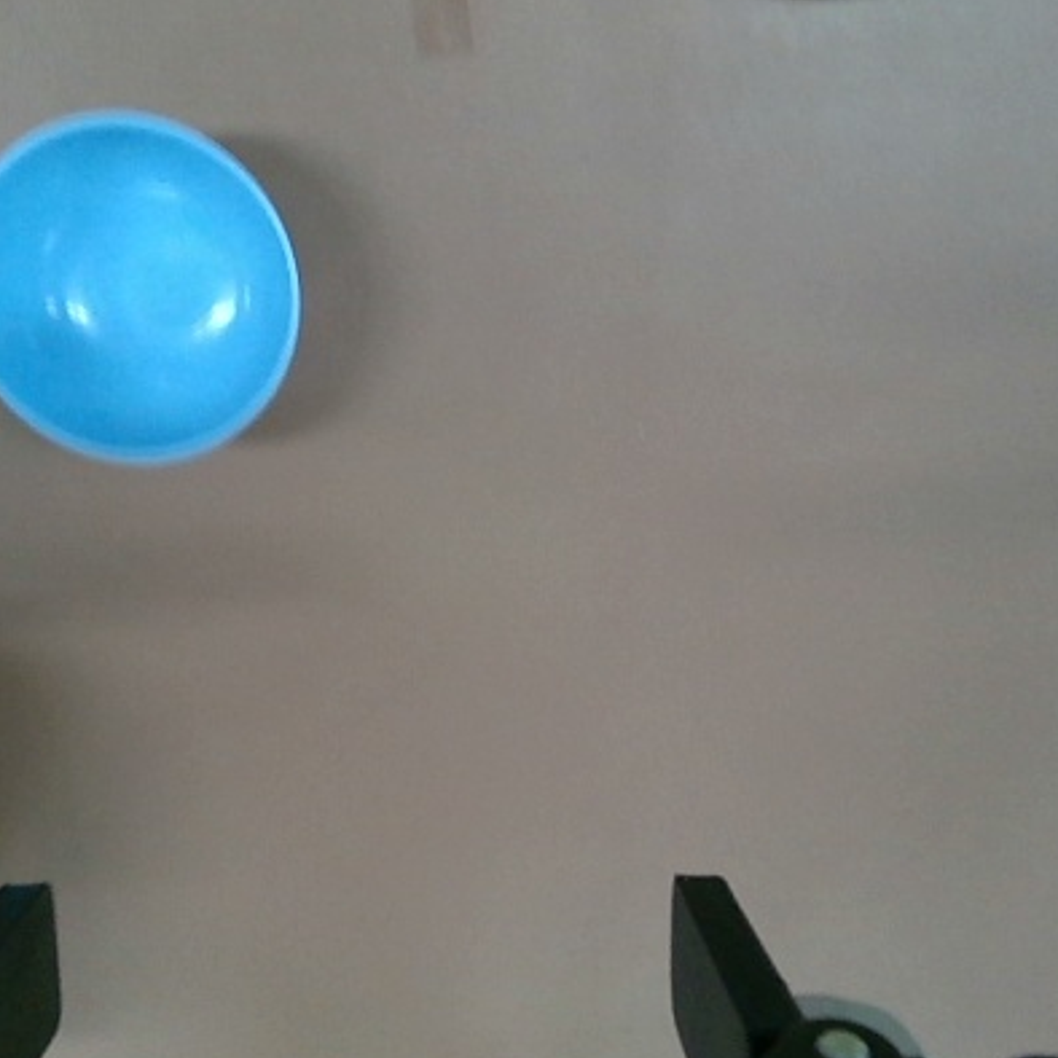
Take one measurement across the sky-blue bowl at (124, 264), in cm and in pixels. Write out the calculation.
Real size ≈ 13.6 cm
Opposite edges: (127, 111), (127, 460)
Apparent size = 460 - 111 = 349 px
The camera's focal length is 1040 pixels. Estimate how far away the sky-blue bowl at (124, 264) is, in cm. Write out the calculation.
Distance from the camera = focal length × real size / apparent size = 1040 × 13.6 / 349 = 40.5 cm
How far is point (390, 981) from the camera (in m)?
0.584
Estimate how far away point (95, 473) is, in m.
0.486
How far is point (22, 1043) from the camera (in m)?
0.137
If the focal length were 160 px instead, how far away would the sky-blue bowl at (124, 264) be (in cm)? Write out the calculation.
Distance from the camera = focal length × real size / apparent size = 160 × 13.6 / 349 = 6.2 cm
